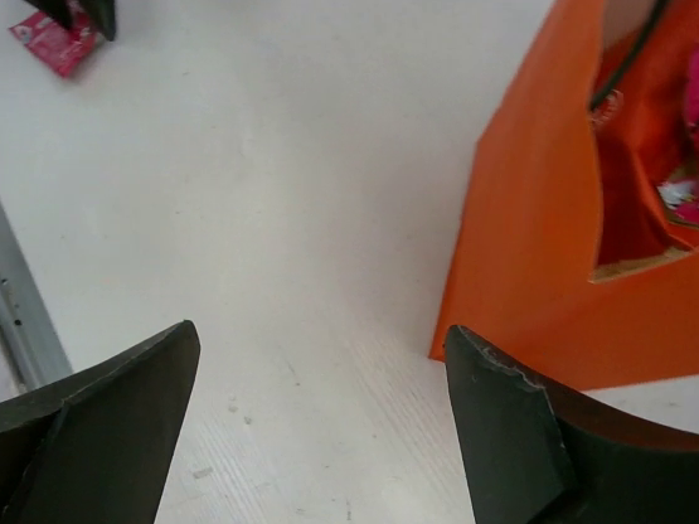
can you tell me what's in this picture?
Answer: two dark gripper fingers are over a scuffed white surface, with an open orange box on the right and a small pinkish-red packet at the top left.
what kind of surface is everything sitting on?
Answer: a scuffed white flat surface
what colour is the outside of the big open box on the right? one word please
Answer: orange
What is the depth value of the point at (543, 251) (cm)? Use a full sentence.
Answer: The point at (543, 251) appears at a camera distance of 19.2 centimetres.
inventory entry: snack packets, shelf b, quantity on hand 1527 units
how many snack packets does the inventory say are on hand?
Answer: the inventory lists 1527 units on hand.
